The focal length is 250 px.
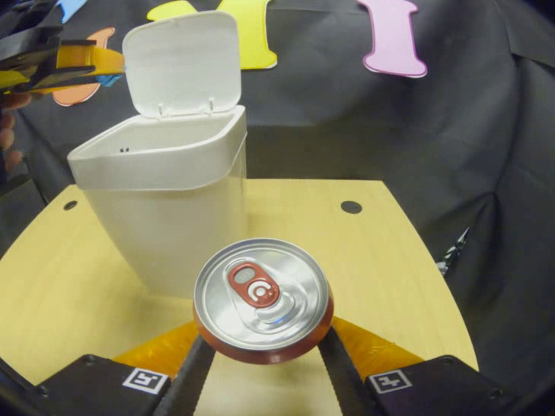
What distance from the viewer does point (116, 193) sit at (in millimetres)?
219

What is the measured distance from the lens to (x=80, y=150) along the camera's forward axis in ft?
0.70

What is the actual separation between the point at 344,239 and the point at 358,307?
0.17 metres

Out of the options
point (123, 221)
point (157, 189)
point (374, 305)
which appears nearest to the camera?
point (157, 189)

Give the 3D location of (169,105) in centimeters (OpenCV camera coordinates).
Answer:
(-17.0, -18.8, 32.9)

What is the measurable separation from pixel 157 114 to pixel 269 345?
15.68 inches

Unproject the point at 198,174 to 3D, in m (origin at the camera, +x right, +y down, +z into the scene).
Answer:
(-0.072, -0.035, 0.212)

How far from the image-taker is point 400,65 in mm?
416

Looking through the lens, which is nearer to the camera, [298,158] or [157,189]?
[157,189]

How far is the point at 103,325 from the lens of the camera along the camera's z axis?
286 millimetres

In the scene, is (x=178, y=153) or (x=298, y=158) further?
(x=298, y=158)

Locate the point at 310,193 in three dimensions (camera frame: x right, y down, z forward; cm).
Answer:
(8.4, -4.2, 62.4)

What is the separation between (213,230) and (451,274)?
108.8 cm

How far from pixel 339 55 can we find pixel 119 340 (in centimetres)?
77.6

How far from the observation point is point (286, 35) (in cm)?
43.4

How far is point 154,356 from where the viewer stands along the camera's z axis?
0.08 m

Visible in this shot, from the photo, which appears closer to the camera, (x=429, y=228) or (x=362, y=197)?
(x=362, y=197)

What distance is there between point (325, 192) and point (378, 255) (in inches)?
10.02

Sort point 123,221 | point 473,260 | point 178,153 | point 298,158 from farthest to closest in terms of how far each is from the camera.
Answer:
point 473,260
point 298,158
point 123,221
point 178,153

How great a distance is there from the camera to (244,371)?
25.8 centimetres

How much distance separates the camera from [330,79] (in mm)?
489

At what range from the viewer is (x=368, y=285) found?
1.248ft

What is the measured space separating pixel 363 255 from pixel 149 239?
1.218 ft
